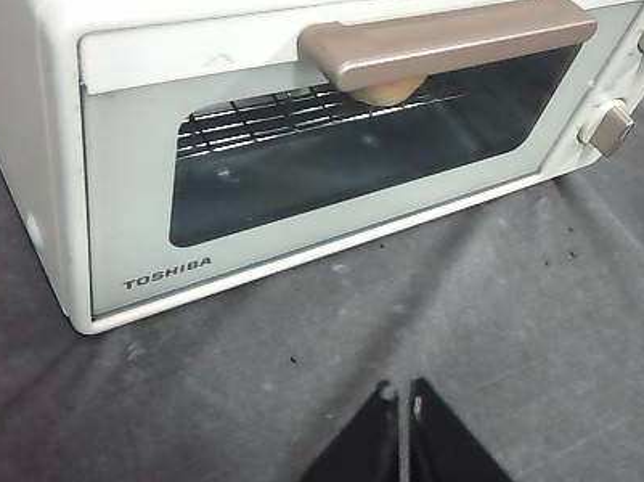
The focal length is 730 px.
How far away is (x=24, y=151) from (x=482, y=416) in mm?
260

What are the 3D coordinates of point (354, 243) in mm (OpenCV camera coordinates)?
(19, 1, 421)

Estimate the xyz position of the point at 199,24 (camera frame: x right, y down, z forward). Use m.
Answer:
(-0.039, -0.070, 0.240)

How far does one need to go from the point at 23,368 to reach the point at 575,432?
28.8 centimetres

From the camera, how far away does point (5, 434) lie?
0.346m

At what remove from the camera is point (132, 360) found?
37.9 centimetres

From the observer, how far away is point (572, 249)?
48.8 centimetres

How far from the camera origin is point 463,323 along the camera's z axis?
0.431 metres

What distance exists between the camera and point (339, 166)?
0.452 metres

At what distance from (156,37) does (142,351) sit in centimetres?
19.3

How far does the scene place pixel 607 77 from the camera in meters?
0.414

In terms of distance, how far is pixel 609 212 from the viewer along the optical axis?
52.0cm

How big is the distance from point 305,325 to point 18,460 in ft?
0.491

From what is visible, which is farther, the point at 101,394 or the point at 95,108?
the point at 101,394

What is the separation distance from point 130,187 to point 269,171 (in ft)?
0.518

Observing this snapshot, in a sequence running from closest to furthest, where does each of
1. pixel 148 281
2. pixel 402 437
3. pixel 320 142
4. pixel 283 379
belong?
pixel 402 437
pixel 148 281
pixel 283 379
pixel 320 142

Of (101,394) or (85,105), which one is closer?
(85,105)

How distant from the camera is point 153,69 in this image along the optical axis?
0.805 feet

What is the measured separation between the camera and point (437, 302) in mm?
438

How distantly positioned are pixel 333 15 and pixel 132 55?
0.235 ft

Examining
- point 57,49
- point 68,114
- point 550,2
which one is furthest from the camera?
point 550,2

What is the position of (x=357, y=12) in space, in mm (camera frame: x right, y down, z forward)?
(13, -84, 267)

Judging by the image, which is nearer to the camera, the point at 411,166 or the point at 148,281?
the point at 148,281
